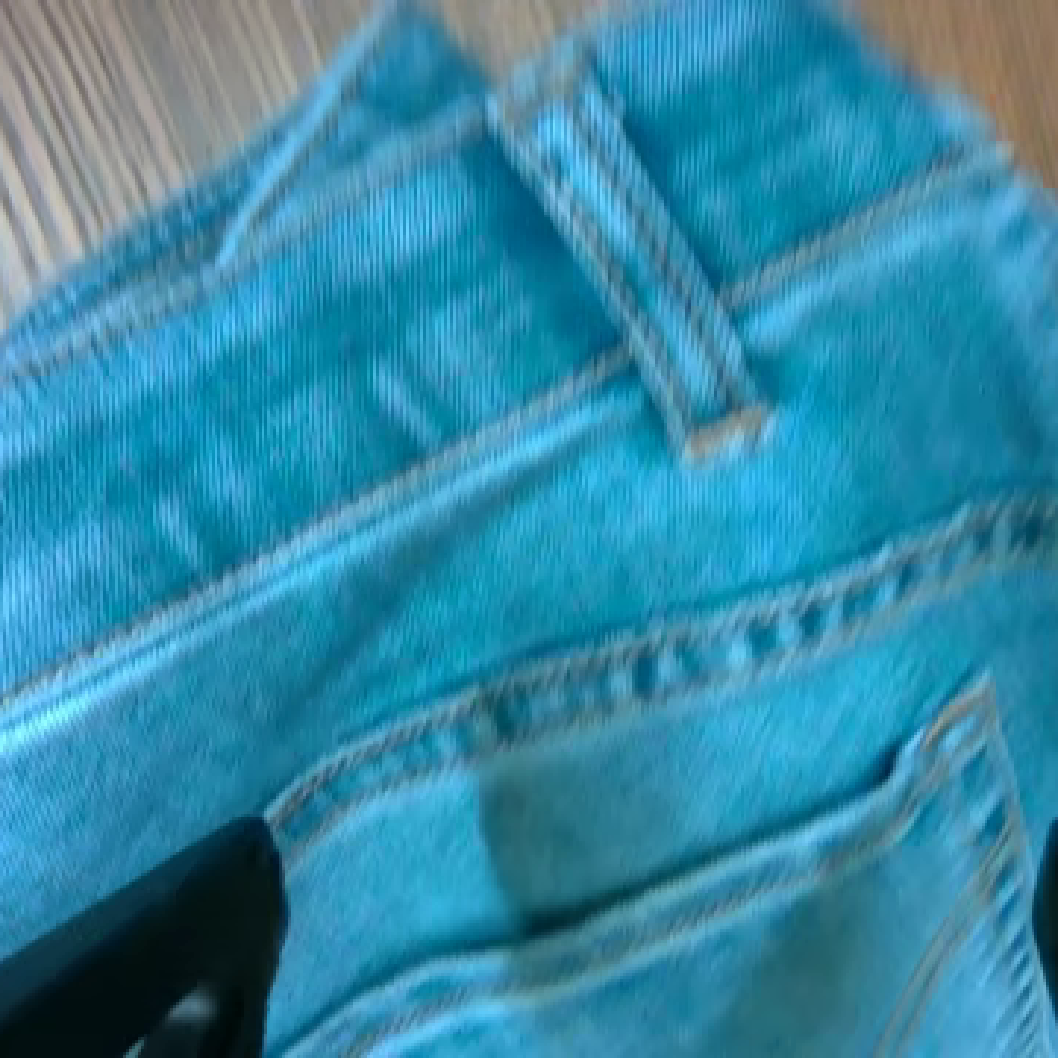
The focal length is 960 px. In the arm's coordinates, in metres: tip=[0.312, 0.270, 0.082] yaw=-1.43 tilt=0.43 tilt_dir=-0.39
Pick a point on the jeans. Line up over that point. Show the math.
Jeans: at (512, 518)
Spot straight below the gripper: (552, 656)
Error right in the image ~ -0.007 m
Error up in the image ~ 0.027 m
Image right, in the arm's axes = (cos(yaw), sin(yaw)) = (cos(-1.43), sin(-1.43)) = (0.140, -0.990)
Image up, in the arm's axes = (-sin(yaw), cos(yaw)) = (0.990, 0.140)
Move = error right * image right + error up * image up = -0.007 * (0.140, -0.990) + 0.027 * (0.990, 0.140) = (0.026, 0.011) m
Target = tip + move = (0.312, 0.270) + (0.026, 0.011) = (0.338, 0.281) m
Length of the move = sqrt(0.026**2 + 0.011**2) = 0.028 m
Lined up to begin with (within 0.02 m)? 0.028 >= 0.02, so no
